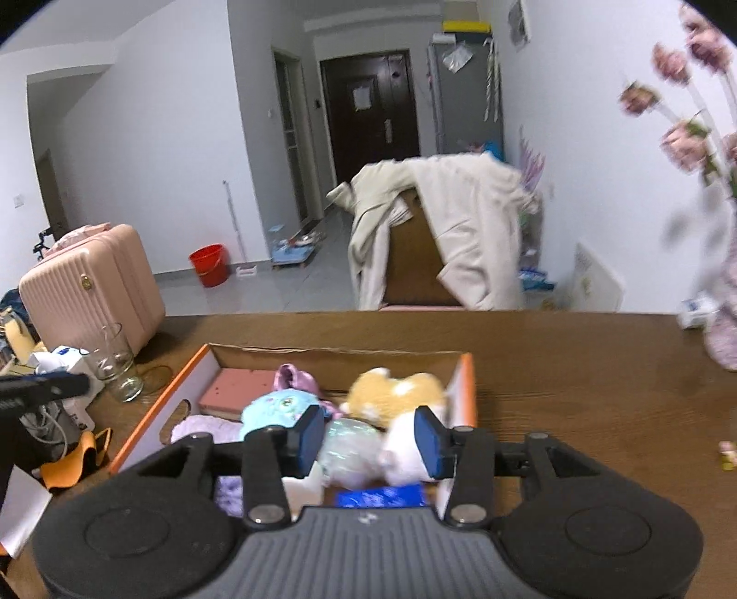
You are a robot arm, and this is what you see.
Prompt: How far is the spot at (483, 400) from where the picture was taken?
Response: 382mm

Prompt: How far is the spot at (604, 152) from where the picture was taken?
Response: 851mm

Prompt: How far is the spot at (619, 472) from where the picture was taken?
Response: 262mm

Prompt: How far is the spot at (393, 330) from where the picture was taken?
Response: 523mm

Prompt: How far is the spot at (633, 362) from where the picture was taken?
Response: 387mm

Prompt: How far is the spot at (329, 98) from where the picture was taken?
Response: 3737mm

